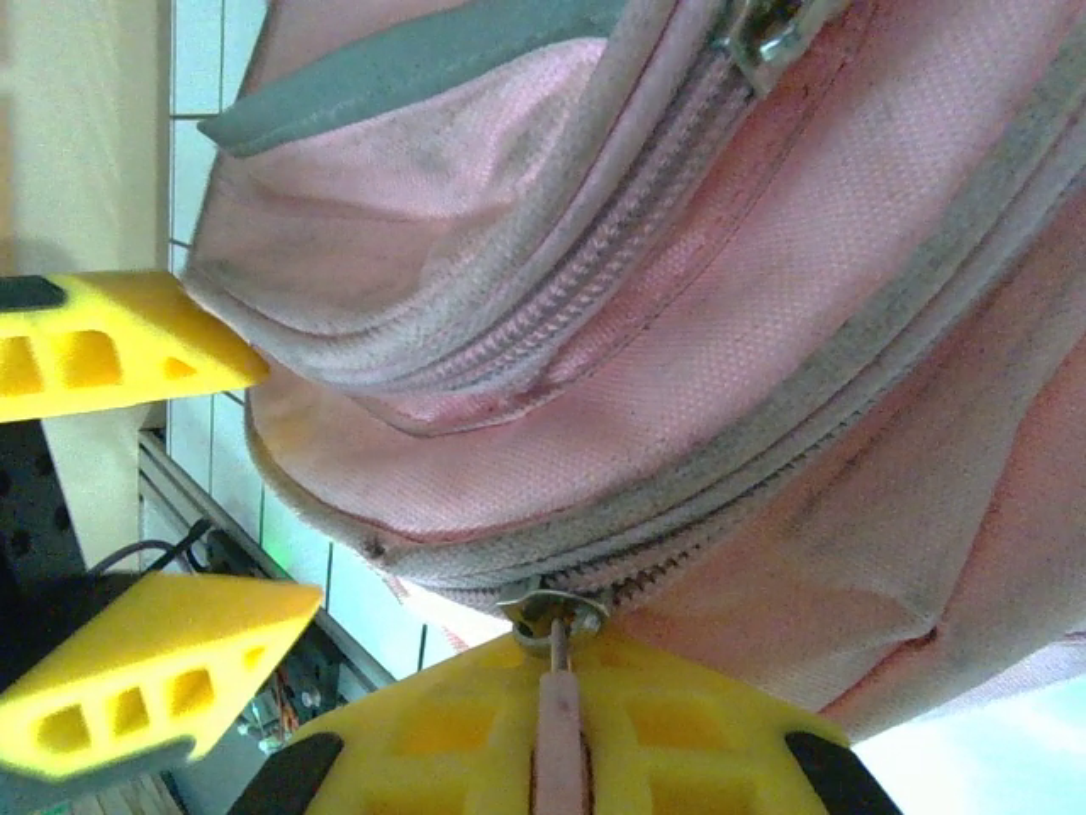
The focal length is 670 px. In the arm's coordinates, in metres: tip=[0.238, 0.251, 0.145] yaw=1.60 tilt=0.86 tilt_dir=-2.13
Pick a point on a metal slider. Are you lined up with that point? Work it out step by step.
Metal slider: pixel (552, 617)
Where the gripper would land if lowered vertically: (883, 521)
Gap right in the image ≈ 0.003 m
Gap up in the image ≈ 0.009 m (measured parallel to the ground, though from here the point appears below the landing spot)
Image right, in the arm's axes = (cos(yaw), sin(yaw)) = (cos(1.60), sin(1.60)) = (-0.029, 1.000)
Image up, in the arm's axes = (-sin(yaw), cos(yaw)) = (-1.000, -0.029)
Move = gap right * image right + gap up * image up = 0.003 * (-0.029, 1.000) + 0.009 * (-1.000, -0.029) = (-0.009, 0.003) m
Target = tip + move = (0.238, 0.251) + (-0.009, 0.003) = (0.229, 0.254) m
Length of the move = sqrt((-0.009)^2 + 0.003^2) = 0.009 m
Lined up (within 0.02 m)? 0.009 < 0.02, so yes
